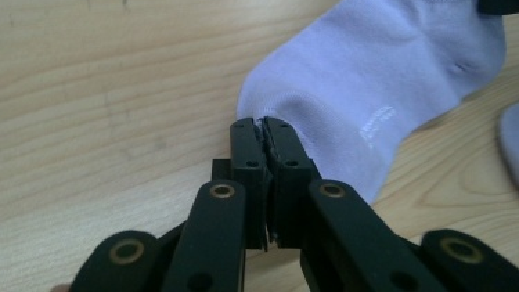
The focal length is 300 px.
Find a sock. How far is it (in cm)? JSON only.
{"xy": [382, 65], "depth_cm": 16.3}
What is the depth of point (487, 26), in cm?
16.1
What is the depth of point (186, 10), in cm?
19.1
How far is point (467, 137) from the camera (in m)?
0.174
